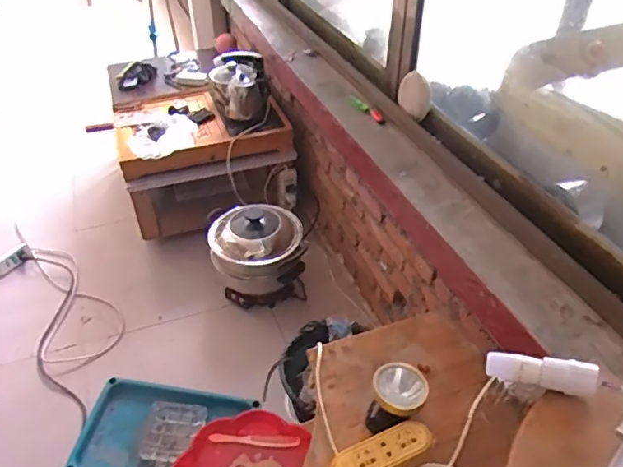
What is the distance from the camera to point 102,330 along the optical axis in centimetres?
155.4

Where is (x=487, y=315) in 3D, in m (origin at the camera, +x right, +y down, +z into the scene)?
(0.291, 0.138, 0.902)

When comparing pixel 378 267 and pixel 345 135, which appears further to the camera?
pixel 378 267

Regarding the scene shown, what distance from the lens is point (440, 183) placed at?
1.106 m

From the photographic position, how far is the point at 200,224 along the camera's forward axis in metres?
1.852

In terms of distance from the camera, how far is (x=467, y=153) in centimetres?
108.6

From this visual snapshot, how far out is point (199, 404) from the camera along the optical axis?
132.6 cm

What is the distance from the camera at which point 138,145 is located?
1.615 m

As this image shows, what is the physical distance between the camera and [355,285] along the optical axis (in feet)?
5.461

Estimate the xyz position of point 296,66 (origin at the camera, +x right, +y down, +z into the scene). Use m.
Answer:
(-0.049, -0.499, 1.588)

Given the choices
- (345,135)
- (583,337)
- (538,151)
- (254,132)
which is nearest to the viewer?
(583,337)

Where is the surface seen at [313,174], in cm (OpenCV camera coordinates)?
(0.1, -19.5, 176.5)

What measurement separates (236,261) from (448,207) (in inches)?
26.70

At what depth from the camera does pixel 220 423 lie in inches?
38.47

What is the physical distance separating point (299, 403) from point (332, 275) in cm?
69.5

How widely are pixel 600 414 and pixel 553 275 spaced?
313 millimetres

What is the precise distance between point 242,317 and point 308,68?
0.786 metres

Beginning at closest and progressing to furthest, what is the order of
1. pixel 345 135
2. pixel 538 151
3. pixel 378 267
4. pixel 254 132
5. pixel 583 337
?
pixel 583 337
pixel 538 151
pixel 345 135
pixel 378 267
pixel 254 132

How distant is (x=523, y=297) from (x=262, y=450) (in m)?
0.535

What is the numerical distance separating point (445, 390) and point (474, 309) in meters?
0.154

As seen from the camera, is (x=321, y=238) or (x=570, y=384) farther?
(x=321, y=238)

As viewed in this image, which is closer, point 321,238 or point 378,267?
point 378,267

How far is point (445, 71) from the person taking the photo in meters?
2.100
